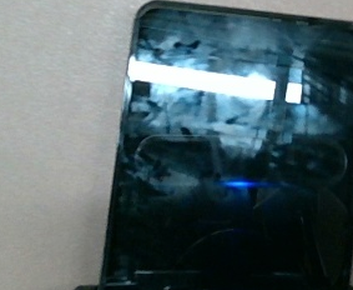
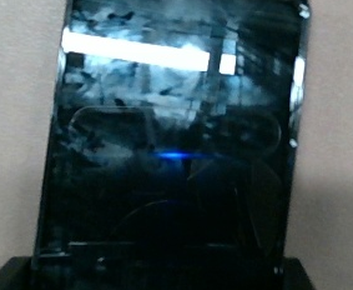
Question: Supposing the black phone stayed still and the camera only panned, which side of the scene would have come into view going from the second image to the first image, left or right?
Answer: left

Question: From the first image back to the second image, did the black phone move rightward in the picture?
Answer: no

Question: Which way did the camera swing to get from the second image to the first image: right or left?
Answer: left

